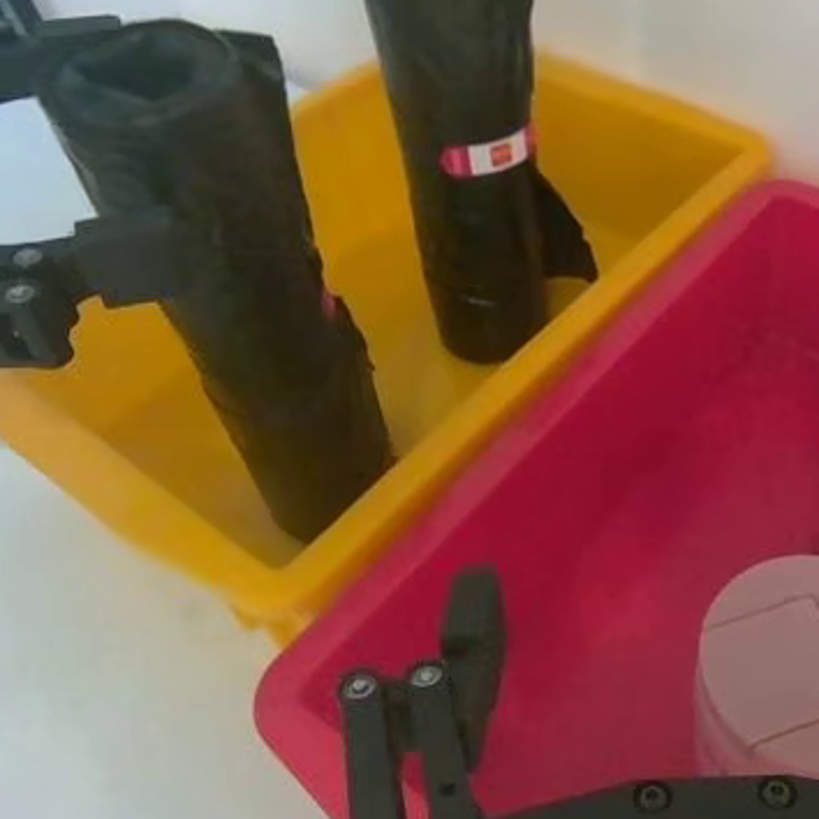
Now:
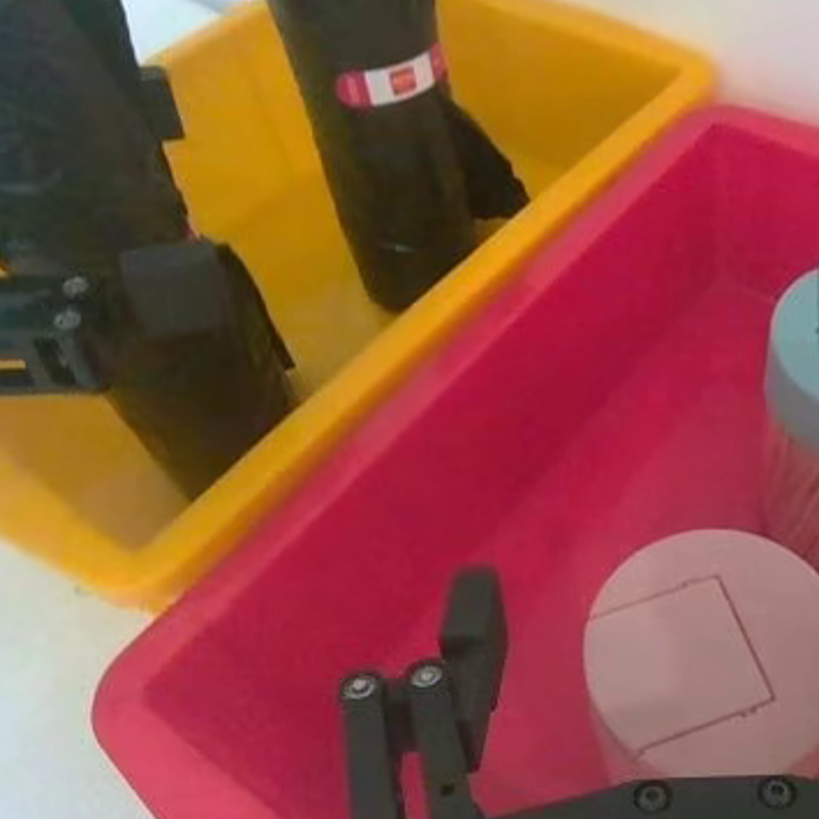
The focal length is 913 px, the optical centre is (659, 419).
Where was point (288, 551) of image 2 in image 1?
[414, 573]
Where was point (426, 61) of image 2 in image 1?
[522, 138]
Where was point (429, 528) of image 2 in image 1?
[522, 558]
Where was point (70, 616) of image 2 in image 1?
[179, 636]
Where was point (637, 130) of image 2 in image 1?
[706, 202]
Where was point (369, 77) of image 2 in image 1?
[472, 151]
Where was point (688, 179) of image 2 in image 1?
[751, 246]
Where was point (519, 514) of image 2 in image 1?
[594, 549]
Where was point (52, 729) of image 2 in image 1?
[166, 740]
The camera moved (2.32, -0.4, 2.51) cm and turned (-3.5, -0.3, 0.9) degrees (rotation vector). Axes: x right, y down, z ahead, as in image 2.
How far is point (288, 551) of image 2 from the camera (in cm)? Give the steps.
Match in image 1: (414, 573)
Lens distortion: small
Without the rotation = (414, 573) rotated by (3.5, 0.3, -0.9) degrees = (423, 520)
Parallax in x = 423 - 288 = 135 px
Pixels from centre = 423 - 659 = -236 px
Depth = (focal length × move right - pixels from centre × move ahead) / parallax = (913 × 2.32 - (-236) × 2.51) / 135 = (2118.16 - (-592.36)) / 135 = 2710.52 / 135 = 20.1 cm
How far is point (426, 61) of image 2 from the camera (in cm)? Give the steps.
Match in image 1: (522, 138)
Lens distortion: small
Without the rotation = (522, 138) rotated by (3.5, 0.3, -0.9) degrees = (519, 78)
Parallax in x = 519 - 426 = 93 px
Pixels from centre = 519 - 659 = -140 px
Depth = (focal length × move right - pixels from centre × move ahead) / parallax = (913 × 2.32 - (-140) × 2.51) / 93 = (2118.16 - (-351.4)) / 93 = 2469.56 / 93 = 26.6 cm
